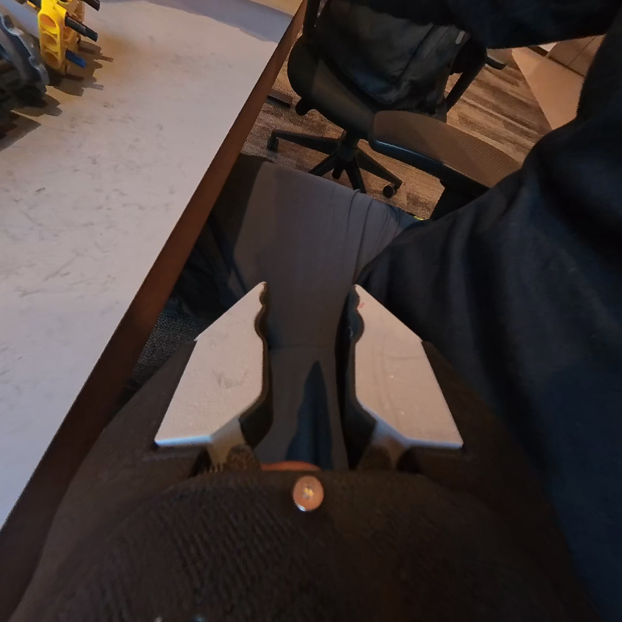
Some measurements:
Q1. The grey trouser leg at <303, 235> further away than the point at <195, 334>?
A1. No

Q2. closer to camera: the point at <48, 438> or the point at <479, 366>? Answer in a sentence.
A2. It looks like the point at <48, 438> is nearer.

Q3. Camera-wise, the point at <545, 210> or the point at <578, 25>, which is closer? Answer in a sentence.
A3. The closer one is the point at <545, 210>.

Q4. From where this photo was taken, how far away is the point at <183, 31>? Tell me briefly.
A4. Somewhere near 20.7 centimetres.

Q5. How far from the camera would you say the point at <503, 120> is? Tell me briefly.
A5. 233.1 centimetres from the camera.

Q6. The grey trouser leg at <303, 235> from the point at <545, 210>, distance? Tell me briefly.
A6. About 19.1 centimetres.

